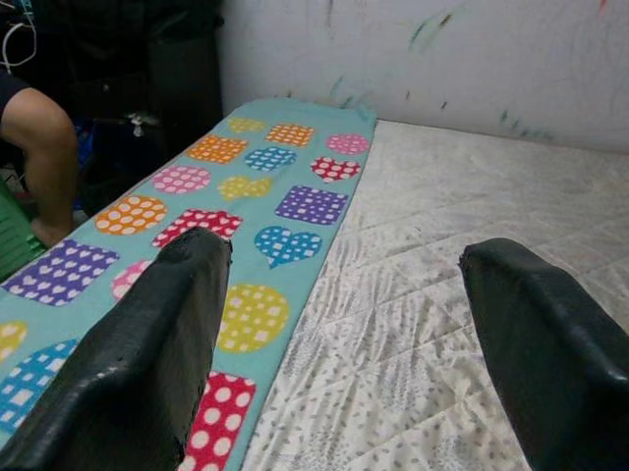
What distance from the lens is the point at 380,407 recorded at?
0.487 metres

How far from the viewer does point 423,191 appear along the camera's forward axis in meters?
0.919

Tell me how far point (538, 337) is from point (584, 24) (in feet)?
4.249

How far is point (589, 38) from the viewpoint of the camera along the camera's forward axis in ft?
3.446

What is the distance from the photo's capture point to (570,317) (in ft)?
0.215

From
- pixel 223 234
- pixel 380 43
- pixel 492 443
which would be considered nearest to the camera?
pixel 492 443

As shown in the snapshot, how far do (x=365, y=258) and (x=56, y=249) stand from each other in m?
0.541

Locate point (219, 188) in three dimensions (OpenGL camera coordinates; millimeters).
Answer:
(-214, 101, -889)

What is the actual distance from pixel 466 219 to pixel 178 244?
82.5 cm

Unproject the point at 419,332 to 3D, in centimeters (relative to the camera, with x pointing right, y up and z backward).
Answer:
(14.9, -14.2, -58.4)

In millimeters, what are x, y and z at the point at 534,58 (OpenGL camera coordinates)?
(602, 490, -1110)

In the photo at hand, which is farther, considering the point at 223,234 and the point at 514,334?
the point at 223,234

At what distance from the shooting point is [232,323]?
58.3cm

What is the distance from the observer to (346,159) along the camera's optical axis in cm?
103.0

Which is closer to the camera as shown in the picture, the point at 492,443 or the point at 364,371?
the point at 492,443

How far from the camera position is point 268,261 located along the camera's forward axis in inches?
27.46

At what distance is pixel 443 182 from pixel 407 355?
53.7 centimetres

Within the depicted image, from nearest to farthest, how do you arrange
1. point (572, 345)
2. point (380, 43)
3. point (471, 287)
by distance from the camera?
point (572, 345)
point (471, 287)
point (380, 43)

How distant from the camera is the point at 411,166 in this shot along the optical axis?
1025 millimetres

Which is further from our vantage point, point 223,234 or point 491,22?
point 491,22

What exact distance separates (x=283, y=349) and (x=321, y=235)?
275mm

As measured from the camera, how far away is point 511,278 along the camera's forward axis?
0.262 feet

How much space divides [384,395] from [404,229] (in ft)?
1.227
